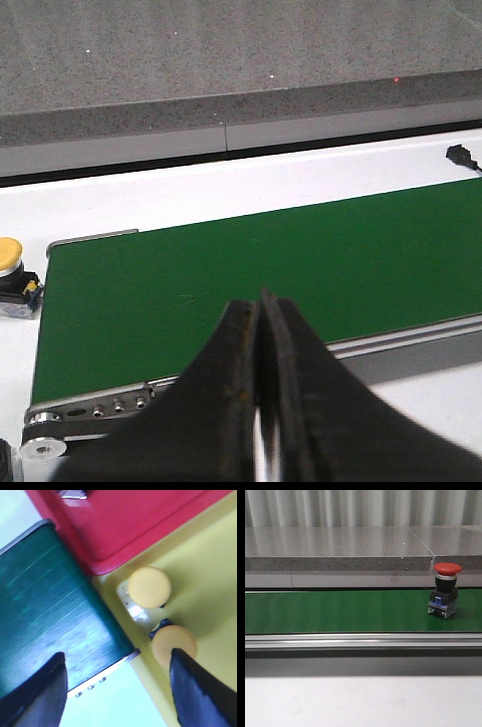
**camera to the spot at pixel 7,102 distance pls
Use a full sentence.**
The spot at pixel 7,102 is at a depth of 567 mm.

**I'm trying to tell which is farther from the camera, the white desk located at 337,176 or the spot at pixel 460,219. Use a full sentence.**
Between the spot at pixel 460,219 and the white desk located at 337,176, the one that lies farther from the camera is the white desk located at 337,176.

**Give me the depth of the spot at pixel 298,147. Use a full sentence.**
The depth of the spot at pixel 298,147 is 644 mm.

